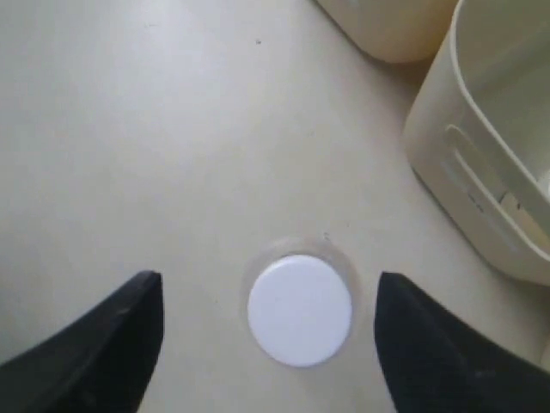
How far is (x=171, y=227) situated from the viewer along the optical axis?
1.060 ft

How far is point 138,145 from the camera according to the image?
0.34 metres

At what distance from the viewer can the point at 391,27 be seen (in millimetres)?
269

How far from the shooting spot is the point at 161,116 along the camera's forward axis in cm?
34.3

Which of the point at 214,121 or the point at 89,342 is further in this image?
the point at 214,121

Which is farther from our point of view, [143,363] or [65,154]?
[65,154]

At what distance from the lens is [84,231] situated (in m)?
0.33

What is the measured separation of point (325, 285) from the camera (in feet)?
0.52

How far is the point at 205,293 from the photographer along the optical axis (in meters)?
0.31

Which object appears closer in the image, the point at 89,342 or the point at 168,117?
the point at 89,342

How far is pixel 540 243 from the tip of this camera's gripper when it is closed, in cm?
16.0

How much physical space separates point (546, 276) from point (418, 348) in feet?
0.55

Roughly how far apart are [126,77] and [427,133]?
0.24 meters

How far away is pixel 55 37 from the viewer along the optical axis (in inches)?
14.47

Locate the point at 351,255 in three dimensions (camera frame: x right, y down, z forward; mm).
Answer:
(56, 48, 306)

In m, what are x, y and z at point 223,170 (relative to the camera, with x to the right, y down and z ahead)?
(-0.040, -0.014, 0.328)

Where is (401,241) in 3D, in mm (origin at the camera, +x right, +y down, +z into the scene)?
(92, 37, 305)

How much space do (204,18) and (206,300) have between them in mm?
230

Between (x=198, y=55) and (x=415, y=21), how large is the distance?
176 millimetres

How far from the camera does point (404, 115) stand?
32.3 cm

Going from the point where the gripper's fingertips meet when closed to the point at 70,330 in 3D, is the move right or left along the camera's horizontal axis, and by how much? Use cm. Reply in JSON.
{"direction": "left", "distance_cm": 3.9}

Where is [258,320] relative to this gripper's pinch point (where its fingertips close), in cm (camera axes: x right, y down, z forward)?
(-0.5, 1.6, 3.4)

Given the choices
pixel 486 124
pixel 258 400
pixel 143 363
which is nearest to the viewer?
pixel 143 363

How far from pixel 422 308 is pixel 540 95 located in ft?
0.95

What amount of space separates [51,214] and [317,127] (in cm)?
21.9

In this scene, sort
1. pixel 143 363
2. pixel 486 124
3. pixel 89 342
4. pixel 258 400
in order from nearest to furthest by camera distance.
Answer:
1. pixel 89 342
2. pixel 143 363
3. pixel 486 124
4. pixel 258 400

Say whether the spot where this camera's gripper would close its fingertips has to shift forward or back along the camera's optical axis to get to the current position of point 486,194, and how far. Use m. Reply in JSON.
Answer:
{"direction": "forward", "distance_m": 0.096}
